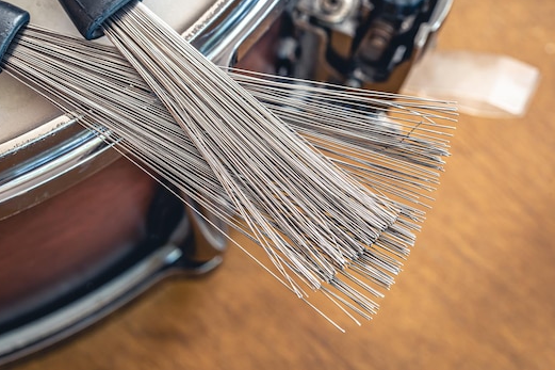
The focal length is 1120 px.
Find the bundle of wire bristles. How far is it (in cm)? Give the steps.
Pixel: (257, 155)
Edge pixels: (14, 46), (420, 222)
Size in the image = √((420 − 14)² + (222 − 46)²) = 443 px
Real size ≈ 11.6 cm
Depth = focal length × real size ÷ size in the image = 1120 × 11.6 ÷ 443 = 29.3 cm
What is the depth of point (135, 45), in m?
0.296
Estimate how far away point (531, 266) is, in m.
0.422
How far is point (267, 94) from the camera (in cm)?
30.1
